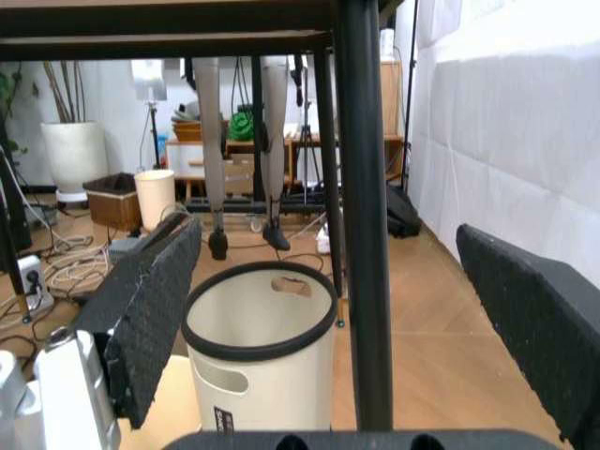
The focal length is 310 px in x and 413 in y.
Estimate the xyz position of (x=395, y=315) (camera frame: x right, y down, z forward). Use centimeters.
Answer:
(38.3, 26.9, 118.6)

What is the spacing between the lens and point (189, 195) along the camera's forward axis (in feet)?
7.901

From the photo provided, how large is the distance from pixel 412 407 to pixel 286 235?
3.851ft

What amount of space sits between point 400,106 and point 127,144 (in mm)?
2287

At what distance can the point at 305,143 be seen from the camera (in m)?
2.161

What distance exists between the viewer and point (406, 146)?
213.3cm

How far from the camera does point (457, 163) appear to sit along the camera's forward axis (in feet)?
4.613

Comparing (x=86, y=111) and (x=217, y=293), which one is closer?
(x=217, y=293)

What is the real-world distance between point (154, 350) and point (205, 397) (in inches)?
13.61

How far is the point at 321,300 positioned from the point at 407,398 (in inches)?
21.36

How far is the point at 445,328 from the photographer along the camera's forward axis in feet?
3.671

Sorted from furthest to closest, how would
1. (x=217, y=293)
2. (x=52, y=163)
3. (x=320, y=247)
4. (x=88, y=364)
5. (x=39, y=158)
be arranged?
(x=39, y=158) → (x=52, y=163) → (x=320, y=247) → (x=217, y=293) → (x=88, y=364)

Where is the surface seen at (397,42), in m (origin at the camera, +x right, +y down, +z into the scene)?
(0.728, -0.986, 2.188)

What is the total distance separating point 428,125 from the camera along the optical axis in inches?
68.64

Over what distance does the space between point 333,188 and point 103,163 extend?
7.430ft

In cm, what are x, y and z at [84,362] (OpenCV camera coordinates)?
(-4.6, 2.3, 6.5)

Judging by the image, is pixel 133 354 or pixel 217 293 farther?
pixel 217 293

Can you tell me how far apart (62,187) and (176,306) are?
284.3 cm

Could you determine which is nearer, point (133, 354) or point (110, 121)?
point (133, 354)

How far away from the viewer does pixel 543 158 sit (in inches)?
34.97

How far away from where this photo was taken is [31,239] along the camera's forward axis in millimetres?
1825

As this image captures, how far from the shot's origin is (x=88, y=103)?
2.584 m

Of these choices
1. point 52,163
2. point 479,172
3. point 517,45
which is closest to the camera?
point 517,45
